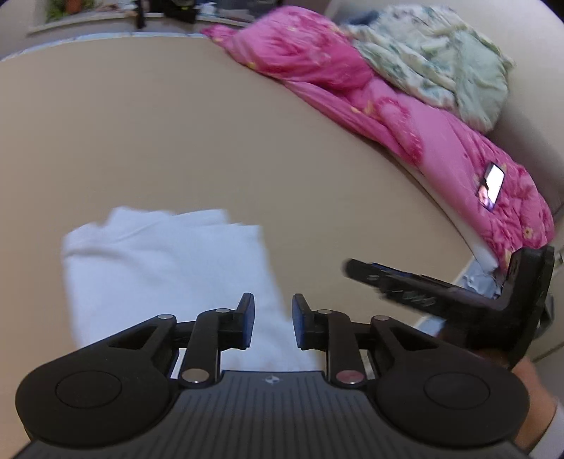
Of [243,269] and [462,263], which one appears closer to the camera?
[243,269]

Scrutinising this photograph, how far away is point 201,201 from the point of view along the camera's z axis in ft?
1.308

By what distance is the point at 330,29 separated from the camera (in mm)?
899

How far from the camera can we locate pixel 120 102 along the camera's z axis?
49.0 centimetres

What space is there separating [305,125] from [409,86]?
48.5 cm

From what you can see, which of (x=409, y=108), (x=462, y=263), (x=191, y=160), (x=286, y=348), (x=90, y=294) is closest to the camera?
(x=90, y=294)

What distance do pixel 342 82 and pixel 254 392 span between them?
1.058m

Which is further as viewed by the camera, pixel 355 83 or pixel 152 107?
pixel 355 83

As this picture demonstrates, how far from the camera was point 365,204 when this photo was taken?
57.7 cm

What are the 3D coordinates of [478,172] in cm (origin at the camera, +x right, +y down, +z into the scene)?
(67.5, -21.5, 67.0)

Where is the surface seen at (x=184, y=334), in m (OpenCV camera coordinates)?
(-0.035, 0.037, 0.091)

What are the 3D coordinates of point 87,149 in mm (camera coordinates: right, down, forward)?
(-343, -158, 369)

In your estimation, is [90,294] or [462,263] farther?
[462,263]

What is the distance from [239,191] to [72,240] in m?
0.282

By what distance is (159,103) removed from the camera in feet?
1.763

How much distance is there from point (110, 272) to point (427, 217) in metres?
0.765

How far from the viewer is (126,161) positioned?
0.388 metres

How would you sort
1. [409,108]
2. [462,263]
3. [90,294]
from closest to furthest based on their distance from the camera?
1. [90,294]
2. [462,263]
3. [409,108]

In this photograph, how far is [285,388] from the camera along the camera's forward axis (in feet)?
0.187

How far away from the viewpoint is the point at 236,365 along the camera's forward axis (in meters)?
0.256

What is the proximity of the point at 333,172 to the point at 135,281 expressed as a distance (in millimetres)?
500

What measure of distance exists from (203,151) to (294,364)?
15.93 inches

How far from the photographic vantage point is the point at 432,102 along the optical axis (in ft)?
2.524
